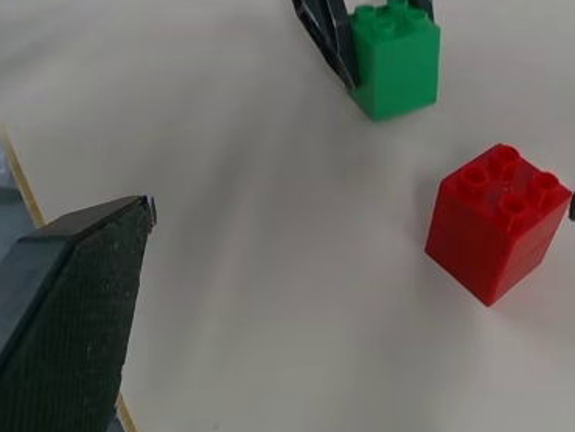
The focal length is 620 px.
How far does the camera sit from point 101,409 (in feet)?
0.277

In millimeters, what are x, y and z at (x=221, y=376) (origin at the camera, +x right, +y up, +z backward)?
(-20, -48, -192)

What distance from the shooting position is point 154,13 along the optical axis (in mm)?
325

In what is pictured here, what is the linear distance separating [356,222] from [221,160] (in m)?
0.062

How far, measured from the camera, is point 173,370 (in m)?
0.194

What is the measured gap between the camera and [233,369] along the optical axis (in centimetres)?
19.4

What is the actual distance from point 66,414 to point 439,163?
0.199 m

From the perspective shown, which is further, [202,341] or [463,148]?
[463,148]

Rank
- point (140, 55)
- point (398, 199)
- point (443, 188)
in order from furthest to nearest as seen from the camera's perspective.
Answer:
point (140, 55) > point (398, 199) > point (443, 188)

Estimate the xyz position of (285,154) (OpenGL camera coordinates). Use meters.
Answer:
(-0.001, 0.026, -0.253)

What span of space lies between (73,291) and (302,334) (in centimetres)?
13.2

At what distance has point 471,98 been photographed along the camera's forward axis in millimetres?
273

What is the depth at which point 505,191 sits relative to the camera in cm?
18.9

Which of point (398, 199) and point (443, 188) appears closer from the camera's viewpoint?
point (443, 188)

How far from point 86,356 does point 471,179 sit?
143 mm

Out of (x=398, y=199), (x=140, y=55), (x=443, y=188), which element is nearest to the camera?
(x=443, y=188)

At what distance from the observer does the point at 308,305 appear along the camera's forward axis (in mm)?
207

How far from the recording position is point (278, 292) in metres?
0.211

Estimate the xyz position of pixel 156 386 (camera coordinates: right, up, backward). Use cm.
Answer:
(-3.9, -5.0, -19.1)

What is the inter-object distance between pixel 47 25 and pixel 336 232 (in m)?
0.200

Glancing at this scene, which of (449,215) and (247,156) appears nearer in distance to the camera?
(449,215)

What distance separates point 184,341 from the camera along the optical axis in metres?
0.200

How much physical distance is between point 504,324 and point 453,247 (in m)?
0.030
